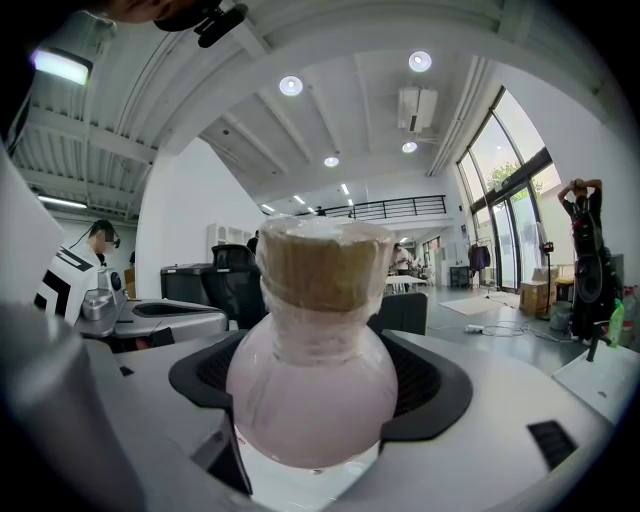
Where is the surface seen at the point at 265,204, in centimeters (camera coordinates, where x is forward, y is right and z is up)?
(612.5, -228.6, 224.6)

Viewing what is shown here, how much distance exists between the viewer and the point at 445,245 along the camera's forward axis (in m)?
4.42

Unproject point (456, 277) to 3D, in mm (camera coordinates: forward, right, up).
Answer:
(3714, 4275, -648)

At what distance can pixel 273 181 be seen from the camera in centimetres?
574.4

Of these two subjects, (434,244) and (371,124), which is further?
(434,244)

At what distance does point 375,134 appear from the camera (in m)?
3.88

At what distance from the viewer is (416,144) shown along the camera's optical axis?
11.708ft

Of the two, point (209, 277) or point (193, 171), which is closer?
point (209, 277)

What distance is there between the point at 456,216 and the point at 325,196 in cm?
479.3

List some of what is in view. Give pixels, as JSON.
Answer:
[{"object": "bottle", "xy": [311, 390]}]

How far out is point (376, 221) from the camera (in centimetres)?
518.0

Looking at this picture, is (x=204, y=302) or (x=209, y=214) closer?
(x=204, y=302)

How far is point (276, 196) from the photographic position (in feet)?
18.99

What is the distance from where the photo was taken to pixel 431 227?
178.94 inches

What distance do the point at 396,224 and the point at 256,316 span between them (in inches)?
209.83

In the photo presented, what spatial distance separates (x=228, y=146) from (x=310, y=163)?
3.03m

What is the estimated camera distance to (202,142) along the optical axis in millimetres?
2068

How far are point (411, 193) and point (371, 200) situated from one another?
1505 millimetres
